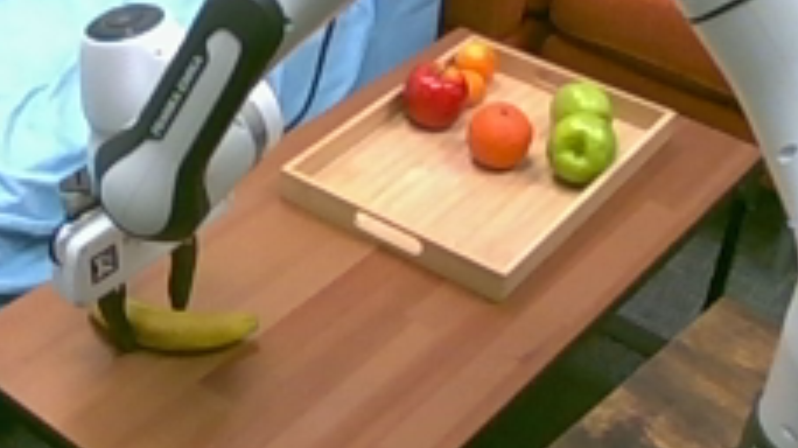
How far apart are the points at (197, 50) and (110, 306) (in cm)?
36.7
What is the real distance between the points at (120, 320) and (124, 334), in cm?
1.9
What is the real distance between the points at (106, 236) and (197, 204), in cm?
18.1
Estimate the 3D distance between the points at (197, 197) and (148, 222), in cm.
4.7
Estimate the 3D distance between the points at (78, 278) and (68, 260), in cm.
1.9
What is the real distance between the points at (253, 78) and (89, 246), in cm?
29.1
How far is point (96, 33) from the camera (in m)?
1.15
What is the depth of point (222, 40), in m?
0.99
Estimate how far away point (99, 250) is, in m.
1.23
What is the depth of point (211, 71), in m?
1.00
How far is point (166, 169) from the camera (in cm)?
105.5
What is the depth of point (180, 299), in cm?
136.9
